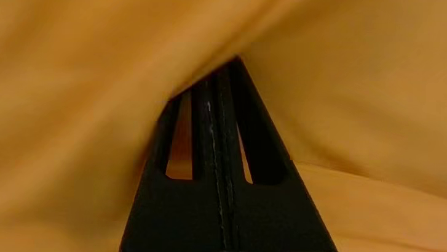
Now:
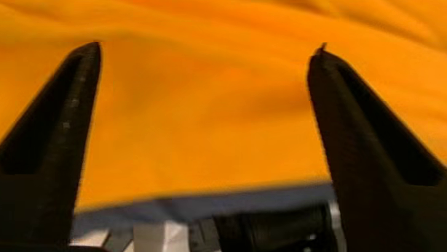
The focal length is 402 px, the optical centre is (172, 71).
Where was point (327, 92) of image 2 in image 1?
on the gripper
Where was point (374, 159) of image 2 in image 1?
on the gripper
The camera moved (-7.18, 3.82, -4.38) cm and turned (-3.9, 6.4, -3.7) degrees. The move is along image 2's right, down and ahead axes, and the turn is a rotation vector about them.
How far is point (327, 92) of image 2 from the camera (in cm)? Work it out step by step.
Match in image 1: it moves with the camera, so can't triangulate
Depth by eye ≈ 11.0 cm
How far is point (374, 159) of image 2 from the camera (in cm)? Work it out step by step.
Match in image 1: it moves with the camera, so can't triangulate
Depth by eye ≈ 8.5 cm
